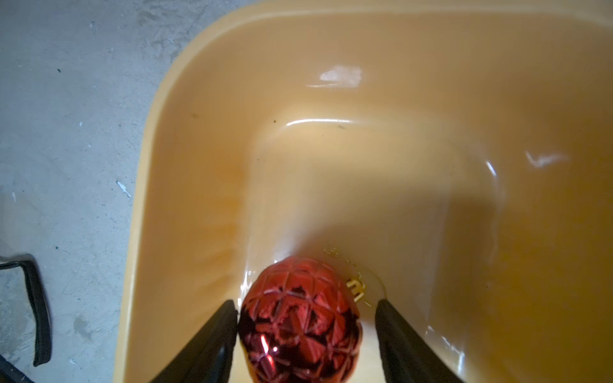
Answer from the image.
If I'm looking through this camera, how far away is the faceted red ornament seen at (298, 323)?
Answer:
approximately 3.1in
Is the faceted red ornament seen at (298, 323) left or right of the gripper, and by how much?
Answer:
0.1in left
